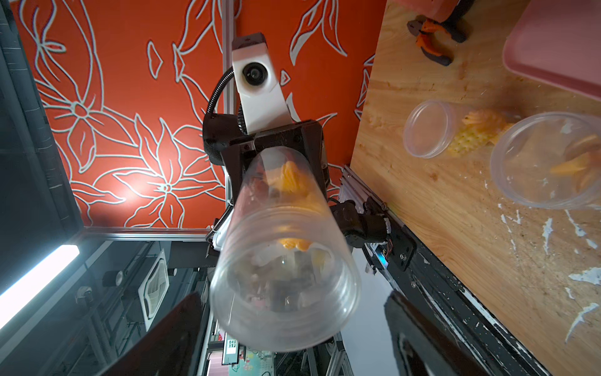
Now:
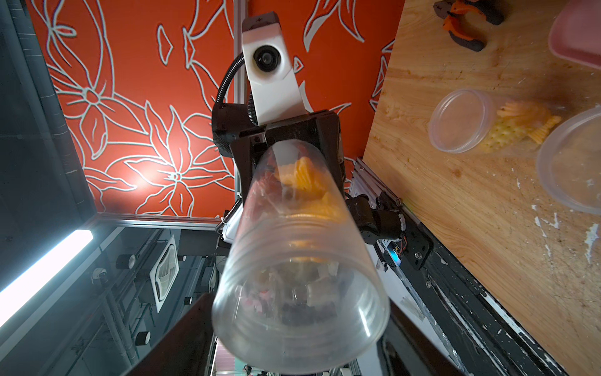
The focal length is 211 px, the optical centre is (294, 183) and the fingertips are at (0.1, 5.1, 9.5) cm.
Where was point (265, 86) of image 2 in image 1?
[254, 99]
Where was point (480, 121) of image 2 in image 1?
[444, 129]
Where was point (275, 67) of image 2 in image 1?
[263, 81]
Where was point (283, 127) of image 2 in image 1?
[270, 135]
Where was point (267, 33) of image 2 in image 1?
[255, 52]
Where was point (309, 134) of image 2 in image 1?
[294, 141]
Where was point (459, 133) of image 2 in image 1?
[428, 139]
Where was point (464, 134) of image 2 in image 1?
[432, 141]
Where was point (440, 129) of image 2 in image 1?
[412, 136]
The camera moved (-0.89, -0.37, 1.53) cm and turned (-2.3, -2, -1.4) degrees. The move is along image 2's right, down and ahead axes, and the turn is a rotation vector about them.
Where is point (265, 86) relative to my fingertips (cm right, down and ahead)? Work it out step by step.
Same point in image 1: (254, 99)
Lens distortion: small
With the camera's turn undone = (254, 99) rotated by (2.3, 2, 1.4) degrees = (263, 89)
Shift in y = 89 - 86 = 3 px, too small to triangulate
Estimated depth: about 18.1 cm
Right of the camera: about -2.4 cm
Down from the camera: about -7.7 cm
Offset = (right, down, depth) - fingertips = (-2.4, -7.7, 18.1) - (0.1, 5.1, 9.5) = (-2.5, -12.8, 8.6) cm
Between the fingers? no
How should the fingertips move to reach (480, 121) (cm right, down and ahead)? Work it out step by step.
Same point in image 1: (444, 129)
Lens distortion: small
With the camera's turn undone = (444, 129) rotated by (2.3, 2, 1.4) degrees = (459, 122)
Shift in x = 459 - 480 = -21 px
Pixels from centre = 459 - 294 = 165 px
Depth = (focal length * move right - pixels from centre * move ahead) / shift = (211 * (-0.89) - 165 * 1.53) / (-21) = (-187.79 - 252.45) / (-21) = -440.24 / (-21) = 21.0 cm
Right of the camera: about 18.6 cm
Down from the camera: about -5.7 cm
Offset = (right, down, depth) - fingertips = (18.6, -5.7, 21.0) - (0.1, 5.1, 9.5) = (18.5, -10.8, 11.5) cm
Between the fingers? no
